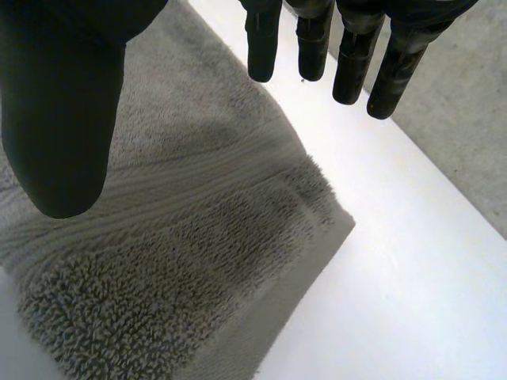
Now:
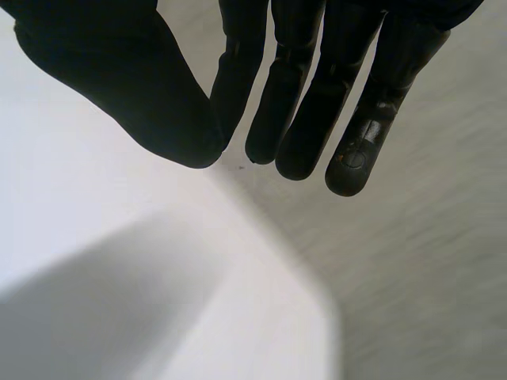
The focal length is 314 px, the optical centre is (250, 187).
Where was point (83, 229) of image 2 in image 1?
[365, 208]
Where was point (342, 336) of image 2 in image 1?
out of view
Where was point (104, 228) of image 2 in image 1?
[374, 207]
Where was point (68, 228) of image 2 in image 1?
[357, 207]
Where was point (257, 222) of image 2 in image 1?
[461, 199]
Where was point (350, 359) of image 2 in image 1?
out of view
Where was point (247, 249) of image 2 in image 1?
[465, 228]
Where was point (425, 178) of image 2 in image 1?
out of view
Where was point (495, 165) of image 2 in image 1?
out of view
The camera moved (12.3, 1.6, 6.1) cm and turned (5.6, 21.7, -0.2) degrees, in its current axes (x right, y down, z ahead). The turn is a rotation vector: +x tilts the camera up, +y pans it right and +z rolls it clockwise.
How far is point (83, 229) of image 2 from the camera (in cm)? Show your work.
Same point in image 1: (365, 208)
Lens distortion: small
Corrected for the turn = (365, 208) rotated by (-5.6, -21.7, 0.2) degrees = (242, 237)
Disparity in x = 242 - 83 = 159 px
Pixels from centre = 242 - 250 = -8 px
Depth = (focal length * move right - pixels from centre * move ahead) / disparity = (314 * 12.3 - (-8) * 6.1) / 159 = (3862.2 - (-48.8)) / 159 = 3911 / 159 = 24.6 cm
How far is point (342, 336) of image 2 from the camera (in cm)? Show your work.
Same point in image 1: out of view, so can't triangulate
Depth: about 58.6 cm
